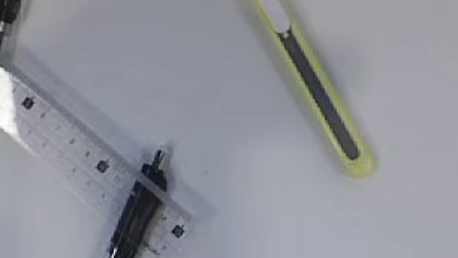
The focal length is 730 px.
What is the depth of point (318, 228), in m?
0.364
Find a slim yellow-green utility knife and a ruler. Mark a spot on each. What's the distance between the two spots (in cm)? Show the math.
Slim yellow-green utility knife: at (315, 84), depth: about 35.9 cm
Ruler: at (32, 117), depth: about 37.0 cm
Offset in the image plane: about 14.2 cm
Depth offset = 37.0 - 35.9 = 1.1 cm
Straight-line distance = sqrt(offset in the image plane^2 + depth offset^2) = sqrt(14.2^2 + 1.1^2) = 14.2 cm
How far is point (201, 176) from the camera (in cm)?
37.1
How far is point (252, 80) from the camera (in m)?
0.370
